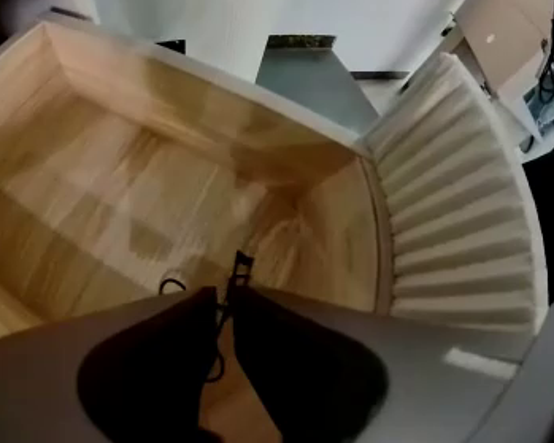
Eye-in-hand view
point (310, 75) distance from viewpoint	1.074 m
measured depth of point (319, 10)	0.941 m
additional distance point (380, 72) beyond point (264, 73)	0.536 m
